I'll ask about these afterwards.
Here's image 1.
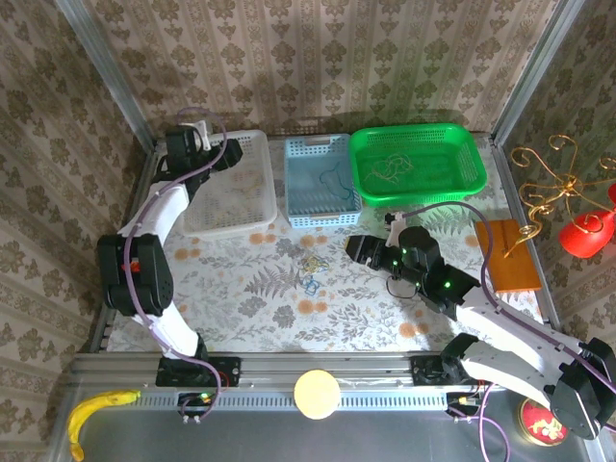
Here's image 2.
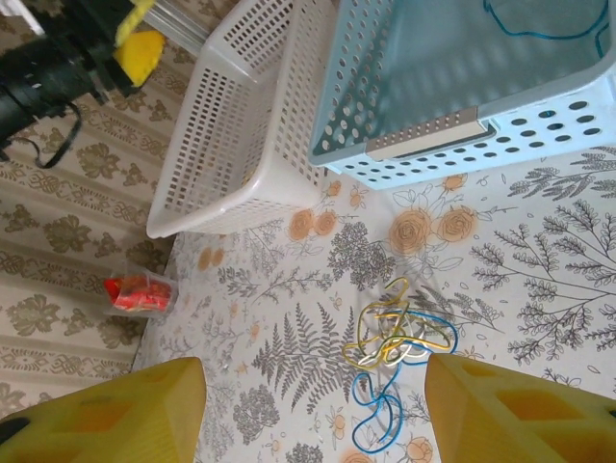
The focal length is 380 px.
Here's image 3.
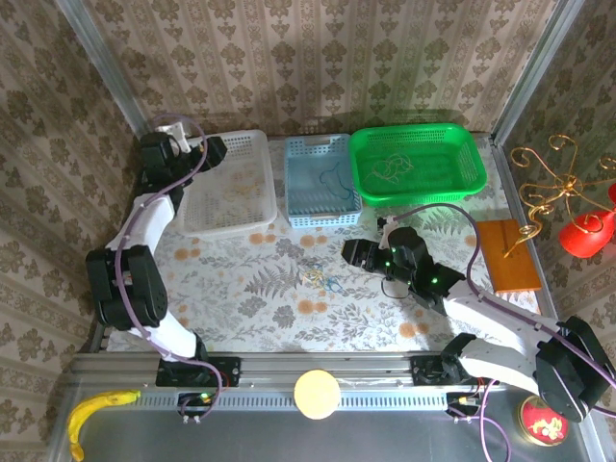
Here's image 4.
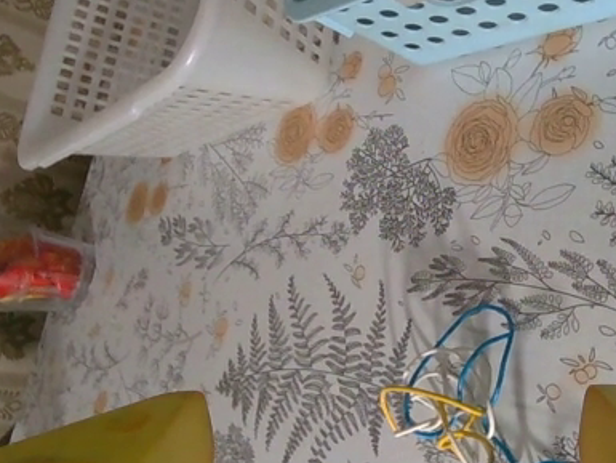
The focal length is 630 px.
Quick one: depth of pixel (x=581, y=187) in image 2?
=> ~232 mm.
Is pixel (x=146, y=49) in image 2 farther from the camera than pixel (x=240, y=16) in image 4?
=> Yes.
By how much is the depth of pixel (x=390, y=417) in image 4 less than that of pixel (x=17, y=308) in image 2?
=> 321 mm.
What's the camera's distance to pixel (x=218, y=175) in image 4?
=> ~458 mm.
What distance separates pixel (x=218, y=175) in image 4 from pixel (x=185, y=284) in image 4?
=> ~80 mm.
